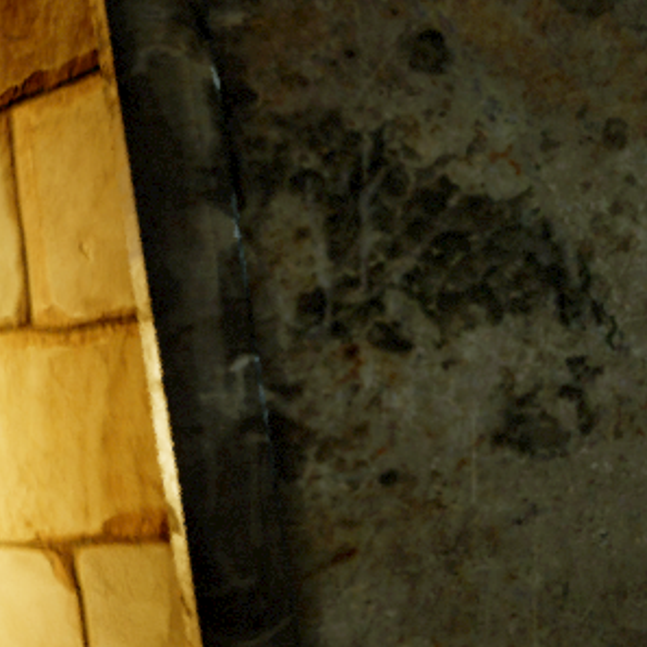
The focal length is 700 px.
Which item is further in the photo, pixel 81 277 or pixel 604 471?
pixel 81 277

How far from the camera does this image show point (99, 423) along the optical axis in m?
1.05

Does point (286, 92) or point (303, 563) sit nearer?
point (303, 563)

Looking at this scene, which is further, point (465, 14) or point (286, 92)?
point (465, 14)

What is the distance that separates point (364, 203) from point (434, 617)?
43 cm

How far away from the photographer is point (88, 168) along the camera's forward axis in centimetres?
106

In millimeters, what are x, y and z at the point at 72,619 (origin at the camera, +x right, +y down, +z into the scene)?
(-405, 482, 1089)

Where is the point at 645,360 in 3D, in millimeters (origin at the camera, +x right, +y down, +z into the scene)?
(368, 45, 785)

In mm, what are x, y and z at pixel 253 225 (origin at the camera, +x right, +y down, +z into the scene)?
(-67, -91, 694)

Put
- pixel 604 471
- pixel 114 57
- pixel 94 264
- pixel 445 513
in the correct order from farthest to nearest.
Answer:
pixel 94 264 → pixel 604 471 → pixel 445 513 → pixel 114 57

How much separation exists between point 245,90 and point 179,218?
0.15 metres

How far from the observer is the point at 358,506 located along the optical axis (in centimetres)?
69

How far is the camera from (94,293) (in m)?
1.06

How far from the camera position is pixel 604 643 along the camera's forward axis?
29.0 inches

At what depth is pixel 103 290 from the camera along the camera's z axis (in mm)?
1047

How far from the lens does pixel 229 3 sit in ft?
2.34

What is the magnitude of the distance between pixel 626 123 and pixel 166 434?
0.61 m

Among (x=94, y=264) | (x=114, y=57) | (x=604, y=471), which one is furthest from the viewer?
(x=94, y=264)

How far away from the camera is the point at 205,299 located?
25.2 inches

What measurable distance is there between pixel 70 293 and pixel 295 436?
0.56 metres

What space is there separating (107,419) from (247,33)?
23.4 inches

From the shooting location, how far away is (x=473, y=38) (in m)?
0.77

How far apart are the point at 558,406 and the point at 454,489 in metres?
0.15
